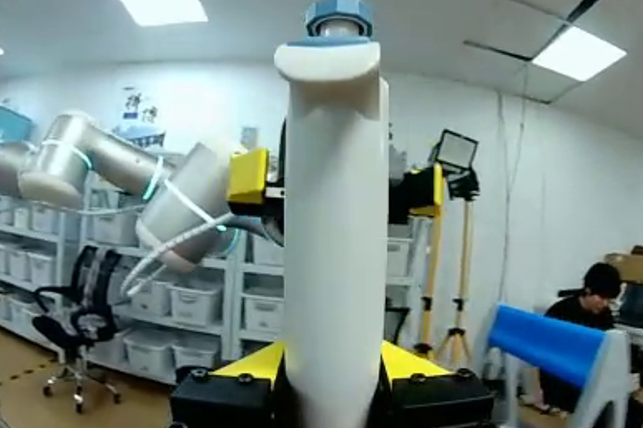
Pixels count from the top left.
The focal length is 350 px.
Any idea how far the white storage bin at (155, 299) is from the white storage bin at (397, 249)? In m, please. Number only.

1.56

